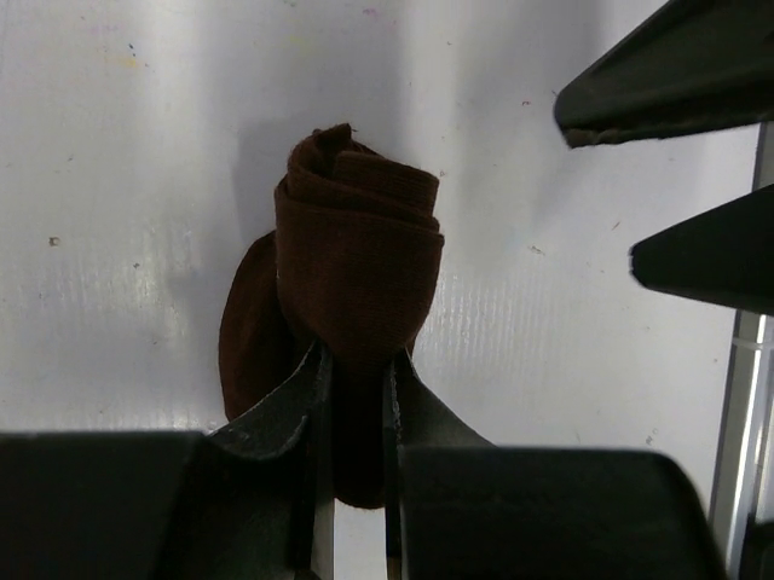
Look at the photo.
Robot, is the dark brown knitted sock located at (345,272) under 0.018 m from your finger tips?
No.
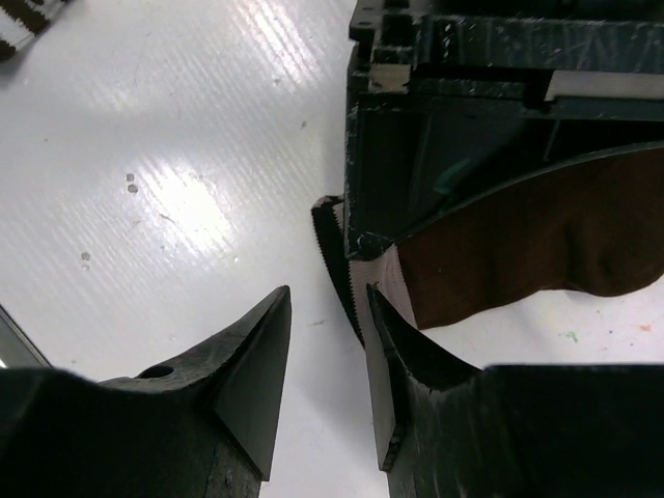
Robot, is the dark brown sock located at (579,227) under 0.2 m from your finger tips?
Yes.
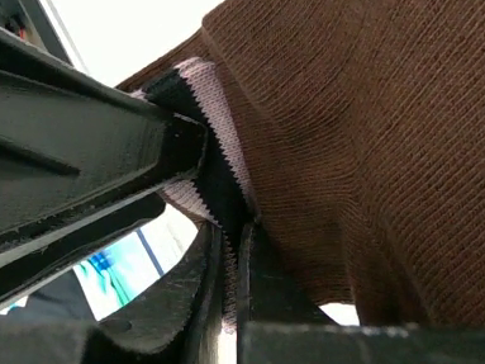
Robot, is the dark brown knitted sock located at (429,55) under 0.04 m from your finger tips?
No.
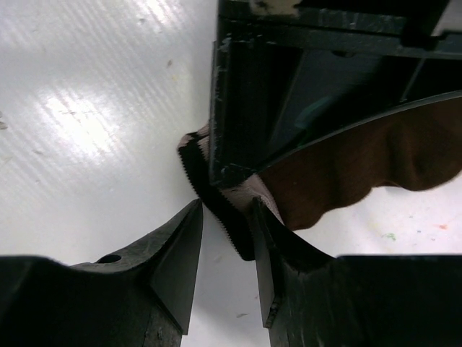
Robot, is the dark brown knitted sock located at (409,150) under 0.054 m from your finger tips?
No.
